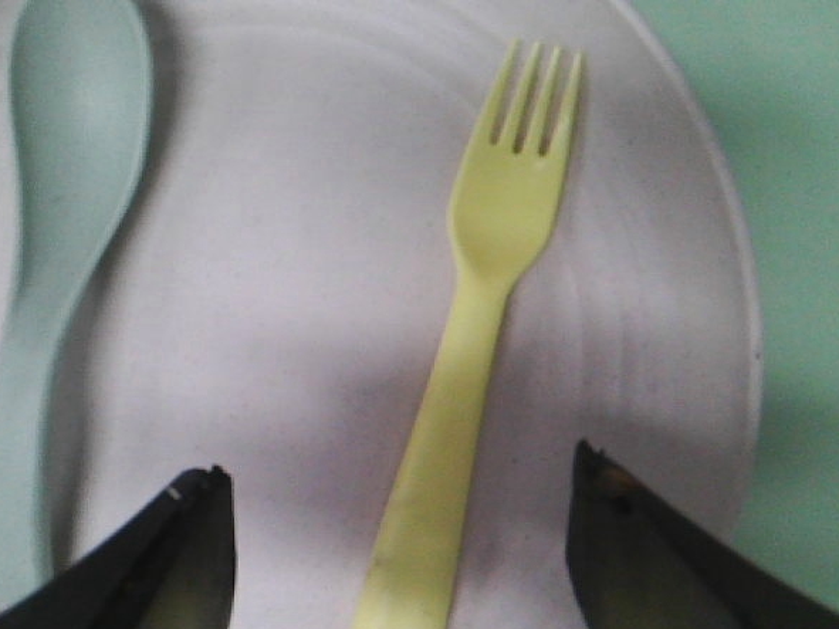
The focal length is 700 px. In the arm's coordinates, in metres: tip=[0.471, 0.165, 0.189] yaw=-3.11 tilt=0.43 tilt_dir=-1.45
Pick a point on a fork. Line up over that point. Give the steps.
Fork: at (467, 375)
Spot straight below the gripper: (409, 470)
Error right in the picture ≈ 0.015 m
Error up in the picture ≈ 0.023 m
Picture right, in the arm's axes = (cos(yaw), sin(yaw)) = (cos(-3.11), sin(-3.11)) = (-1.000, -0.032)
Picture up, in the arm's axes = (-sin(yaw), cos(yaw)) = (0.032, -1.000)
Move = error right × picture right + error up × picture up = 0.015 × (-1.000, -0.032) + 0.023 × (0.032, -1.000) = (-0.014, -0.023) m
Goal = tip + move = (0.471, 0.165) + (-0.014, -0.023) = (0.457, 0.142) m
Distance to move = √((-0.014)² + (-0.023)²) = 0.027 m
Lined up already (within 0.02 m)? 0.027 ≥ 0.02, so no
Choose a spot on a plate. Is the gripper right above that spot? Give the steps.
Plate: at (277, 284)
Spot straight below the gripper: (409, 470)
Error right in the picture ≈ -0.033 m
Error up in the picture ≈ 0.046 m
Picture right, in the arm's axes = (cos(yaw), sin(yaw)) = (cos(-3.11), sin(-3.11)) = (-1.000, -0.032)
Picture up, in the arm's axes = (-sin(yaw), cos(yaw)) = (0.032, -1.000)
Move = error right × picture right + error up × picture up = -0.033 × (-1.000, -0.032) + 0.046 × (0.032, -1.000) = (0.034, -0.045) m
Goal = tip + move = (0.471, 0.165) + (0.034, -0.045) = (0.505, 0.120) m
Distance to move = √(0.034² + (-0.045)²) = 0.056 m
Lined up (within 0.02 m)? 0.056 ≥ 0.02, so no
